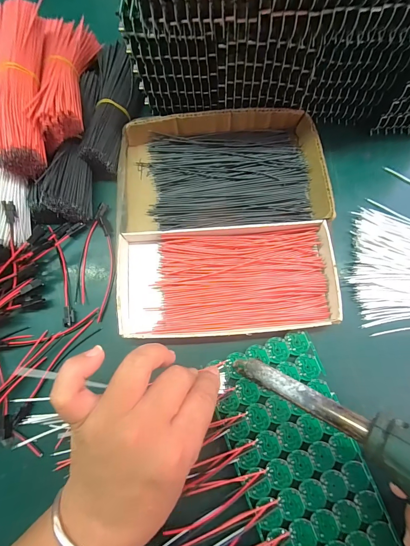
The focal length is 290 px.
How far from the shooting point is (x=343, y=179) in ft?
0.954

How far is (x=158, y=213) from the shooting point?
10.79 inches

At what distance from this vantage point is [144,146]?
11.54 inches

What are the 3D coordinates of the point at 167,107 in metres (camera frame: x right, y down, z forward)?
(-0.039, -0.171, 0.295)

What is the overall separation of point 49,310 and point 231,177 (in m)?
0.215

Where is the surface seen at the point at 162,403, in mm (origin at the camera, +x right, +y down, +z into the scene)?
(-25, 77, 170)

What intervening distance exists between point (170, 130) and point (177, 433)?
26.6 centimetres

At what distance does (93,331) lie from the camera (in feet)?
0.858

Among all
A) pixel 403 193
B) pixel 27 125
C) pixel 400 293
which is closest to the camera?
pixel 27 125

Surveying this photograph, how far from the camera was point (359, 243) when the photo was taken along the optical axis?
10.65 inches

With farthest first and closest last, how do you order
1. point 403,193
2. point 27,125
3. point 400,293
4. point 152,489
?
point 403,193
point 400,293
point 27,125
point 152,489

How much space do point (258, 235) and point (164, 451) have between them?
0.190m

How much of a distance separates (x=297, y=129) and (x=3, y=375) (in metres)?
0.365

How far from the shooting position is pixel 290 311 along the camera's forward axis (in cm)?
25.2

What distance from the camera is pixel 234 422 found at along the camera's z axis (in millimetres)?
236

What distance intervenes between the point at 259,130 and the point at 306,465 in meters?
0.311

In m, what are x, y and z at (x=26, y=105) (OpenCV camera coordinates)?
(-0.144, -0.136, 0.230)

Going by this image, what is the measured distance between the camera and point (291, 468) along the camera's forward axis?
22.9 centimetres

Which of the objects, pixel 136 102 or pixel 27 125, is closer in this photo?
pixel 27 125

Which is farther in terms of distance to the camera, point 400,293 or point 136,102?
point 136,102

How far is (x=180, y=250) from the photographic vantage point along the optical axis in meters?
0.269

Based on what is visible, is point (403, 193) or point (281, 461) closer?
point (281, 461)

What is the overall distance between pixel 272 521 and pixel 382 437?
0.132 m
